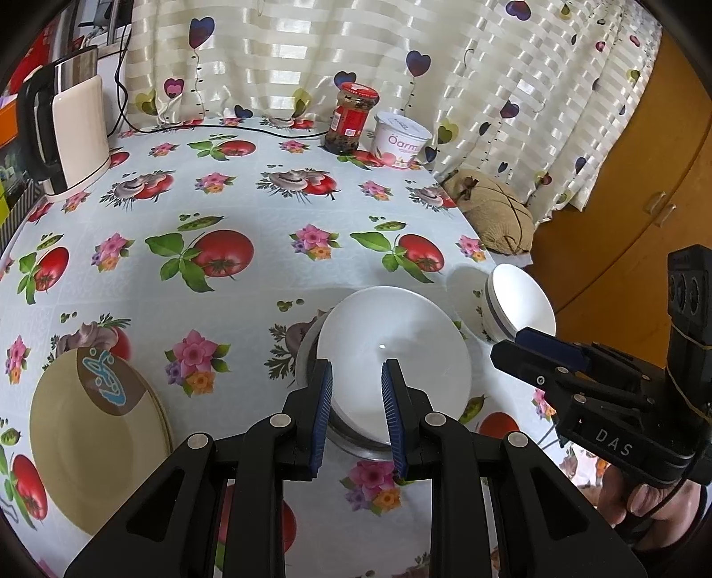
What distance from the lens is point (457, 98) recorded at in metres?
0.505

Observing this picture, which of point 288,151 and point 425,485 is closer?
point 425,485

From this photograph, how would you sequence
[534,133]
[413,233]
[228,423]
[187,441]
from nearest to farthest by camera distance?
1. [187,441]
2. [228,423]
3. [413,233]
4. [534,133]

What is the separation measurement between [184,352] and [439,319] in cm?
20.6

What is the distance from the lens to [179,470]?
0.050 meters

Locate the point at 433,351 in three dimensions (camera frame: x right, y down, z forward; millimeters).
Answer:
(56, 37, 188)

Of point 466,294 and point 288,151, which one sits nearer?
point 466,294

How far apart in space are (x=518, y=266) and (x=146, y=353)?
904 mm

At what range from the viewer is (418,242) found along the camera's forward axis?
0.363m

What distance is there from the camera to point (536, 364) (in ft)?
0.397

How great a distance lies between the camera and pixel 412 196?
436mm

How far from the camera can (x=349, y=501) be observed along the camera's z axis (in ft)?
0.548

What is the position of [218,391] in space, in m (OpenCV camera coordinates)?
(-0.106, 0.072, 0.186)

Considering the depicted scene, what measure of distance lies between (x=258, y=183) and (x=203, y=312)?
208 millimetres

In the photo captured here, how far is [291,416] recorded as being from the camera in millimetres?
78

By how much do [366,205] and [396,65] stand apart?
0.379m

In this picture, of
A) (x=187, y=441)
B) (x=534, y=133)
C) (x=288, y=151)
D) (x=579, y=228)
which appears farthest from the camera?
(x=579, y=228)

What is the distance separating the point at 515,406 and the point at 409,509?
0.556 feet

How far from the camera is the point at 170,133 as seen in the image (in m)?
0.374

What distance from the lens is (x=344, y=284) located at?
28.1 cm

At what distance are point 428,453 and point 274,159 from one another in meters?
0.443

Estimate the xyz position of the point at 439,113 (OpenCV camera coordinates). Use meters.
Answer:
(0.180, -0.392, 0.461)

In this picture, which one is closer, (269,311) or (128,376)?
(128,376)
